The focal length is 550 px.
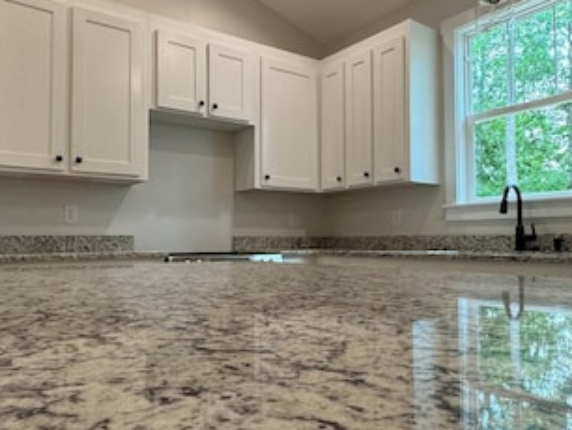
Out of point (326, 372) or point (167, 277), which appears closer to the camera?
point (326, 372)

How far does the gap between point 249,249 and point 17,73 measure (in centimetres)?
193

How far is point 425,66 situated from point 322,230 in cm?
158

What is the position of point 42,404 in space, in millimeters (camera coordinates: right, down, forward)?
(-138, 108, 317)

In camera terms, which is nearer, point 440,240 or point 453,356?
point 453,356

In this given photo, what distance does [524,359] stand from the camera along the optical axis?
0.40 m

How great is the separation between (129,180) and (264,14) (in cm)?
181

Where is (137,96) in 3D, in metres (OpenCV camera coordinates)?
(-0.89, -0.71, 3.35)

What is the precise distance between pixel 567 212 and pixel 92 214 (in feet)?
9.15

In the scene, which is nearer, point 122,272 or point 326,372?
point 326,372

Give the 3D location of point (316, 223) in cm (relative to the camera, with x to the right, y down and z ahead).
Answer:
(26, 7, 452)

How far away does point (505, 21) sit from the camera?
324cm

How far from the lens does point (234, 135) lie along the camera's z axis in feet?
13.5

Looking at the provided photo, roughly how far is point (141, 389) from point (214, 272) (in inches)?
35.5

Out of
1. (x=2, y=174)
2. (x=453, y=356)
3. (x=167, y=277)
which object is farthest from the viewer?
(x=2, y=174)

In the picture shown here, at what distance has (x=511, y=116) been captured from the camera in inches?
130

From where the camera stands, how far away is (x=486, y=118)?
343 centimetres

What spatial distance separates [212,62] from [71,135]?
3.47ft

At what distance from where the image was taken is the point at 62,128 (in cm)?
308

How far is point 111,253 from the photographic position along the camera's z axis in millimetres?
3348

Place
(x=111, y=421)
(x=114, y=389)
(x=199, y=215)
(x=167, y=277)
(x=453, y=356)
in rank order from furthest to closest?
1. (x=199, y=215)
2. (x=167, y=277)
3. (x=453, y=356)
4. (x=114, y=389)
5. (x=111, y=421)

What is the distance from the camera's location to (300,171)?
4.05 metres

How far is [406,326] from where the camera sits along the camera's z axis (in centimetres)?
54
